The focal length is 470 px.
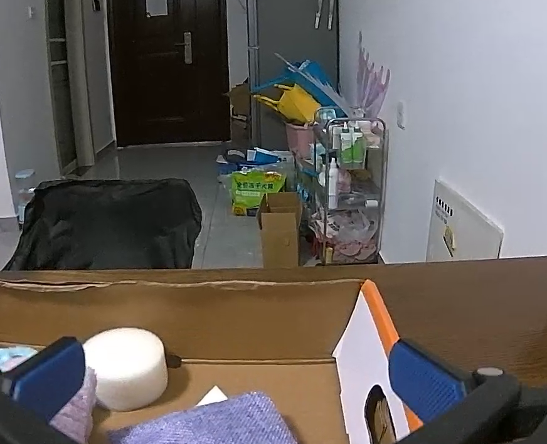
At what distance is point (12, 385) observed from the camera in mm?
86

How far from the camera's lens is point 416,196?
1578 mm

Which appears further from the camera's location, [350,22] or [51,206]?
[350,22]

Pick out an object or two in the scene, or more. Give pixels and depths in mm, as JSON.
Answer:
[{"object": "white foam cylinder", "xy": [128, 368], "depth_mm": 281}, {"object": "open orange-edged cardboard box", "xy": [362, 332], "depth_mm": 294}, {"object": "brown wooden bench", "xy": [520, 332], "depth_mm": 365}]

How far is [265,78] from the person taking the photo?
2763 millimetres

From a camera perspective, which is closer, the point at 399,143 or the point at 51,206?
the point at 51,206

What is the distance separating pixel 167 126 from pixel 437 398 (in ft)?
15.64

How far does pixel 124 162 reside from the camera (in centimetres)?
412.8

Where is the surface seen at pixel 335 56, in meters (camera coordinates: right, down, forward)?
(0.394, -1.030, 2.769)

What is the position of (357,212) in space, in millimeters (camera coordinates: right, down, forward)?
(365, -43, 2020)

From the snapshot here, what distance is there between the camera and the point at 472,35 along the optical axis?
106.6 cm

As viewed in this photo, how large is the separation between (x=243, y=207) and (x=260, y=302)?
220.3cm

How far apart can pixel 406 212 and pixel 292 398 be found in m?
1.48

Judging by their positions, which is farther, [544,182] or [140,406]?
[544,182]

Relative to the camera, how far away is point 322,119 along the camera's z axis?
2151mm

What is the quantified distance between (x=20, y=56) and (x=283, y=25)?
1.67m

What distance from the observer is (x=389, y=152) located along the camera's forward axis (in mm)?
1867

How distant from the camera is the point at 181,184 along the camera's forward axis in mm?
1124
